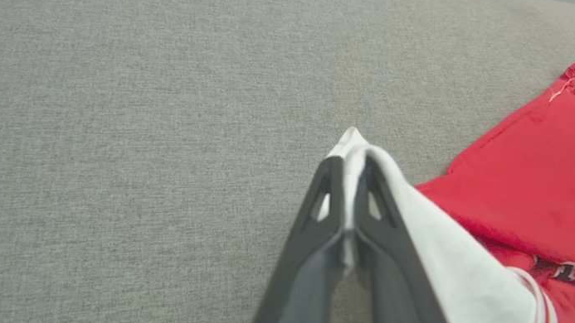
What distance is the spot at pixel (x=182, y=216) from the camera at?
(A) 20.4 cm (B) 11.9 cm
A

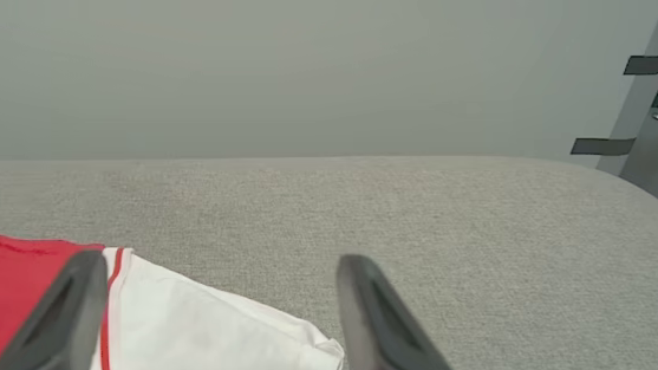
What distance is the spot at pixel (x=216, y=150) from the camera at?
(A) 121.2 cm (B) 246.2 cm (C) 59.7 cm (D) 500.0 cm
C

